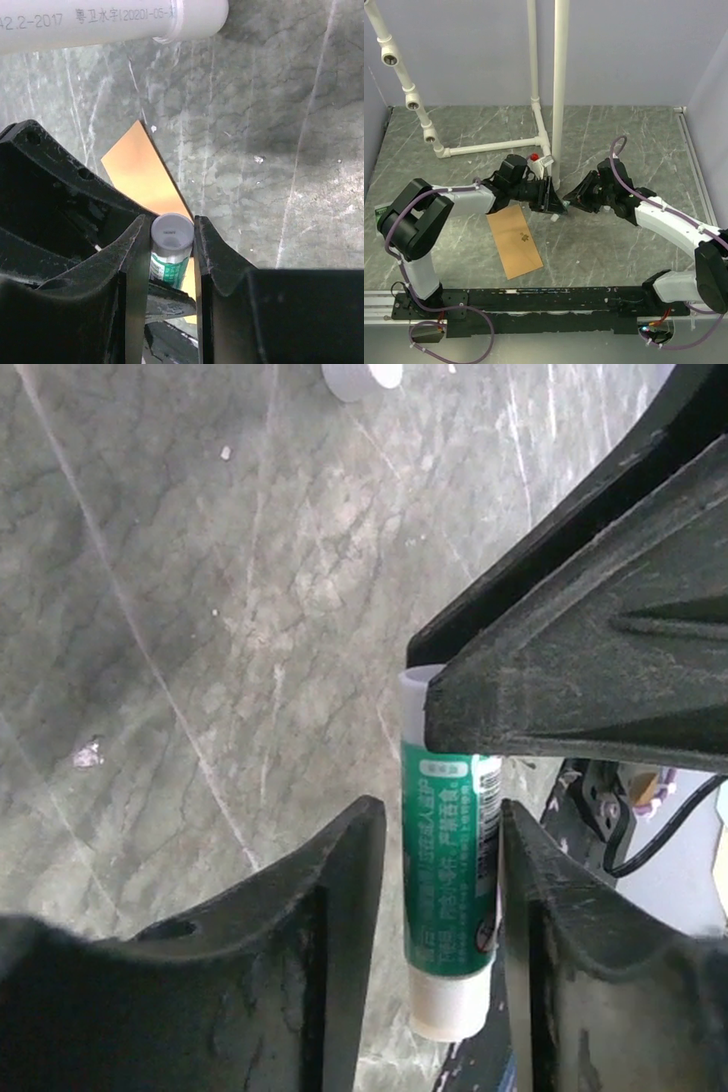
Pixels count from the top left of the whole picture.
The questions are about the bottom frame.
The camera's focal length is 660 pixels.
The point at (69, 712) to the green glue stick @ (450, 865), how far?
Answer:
It comes to 110 millimeters.
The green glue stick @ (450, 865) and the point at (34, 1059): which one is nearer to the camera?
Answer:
Should be the point at (34, 1059).
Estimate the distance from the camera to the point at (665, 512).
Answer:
Looks like 93 millimeters.
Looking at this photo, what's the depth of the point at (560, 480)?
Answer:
Roughly 366 millimeters from the viewpoint.
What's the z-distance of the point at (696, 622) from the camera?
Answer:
I'd estimate 99 millimeters.
